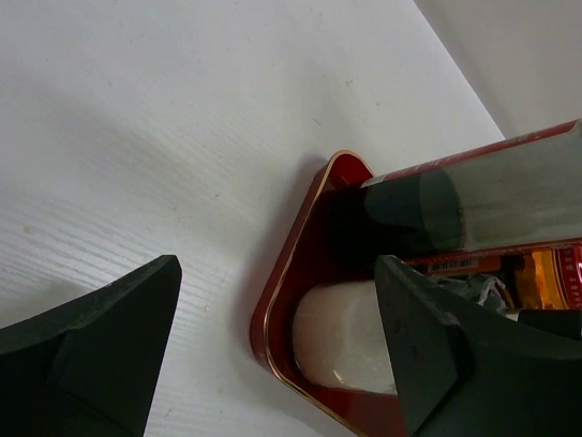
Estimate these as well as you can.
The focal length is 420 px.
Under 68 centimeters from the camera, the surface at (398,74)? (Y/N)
Y
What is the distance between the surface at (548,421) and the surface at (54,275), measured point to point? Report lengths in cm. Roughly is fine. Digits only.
17
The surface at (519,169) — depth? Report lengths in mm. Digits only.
208
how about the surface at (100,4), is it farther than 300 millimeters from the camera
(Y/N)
N
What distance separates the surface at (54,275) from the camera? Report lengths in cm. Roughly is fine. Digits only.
17
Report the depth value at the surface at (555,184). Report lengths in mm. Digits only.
200
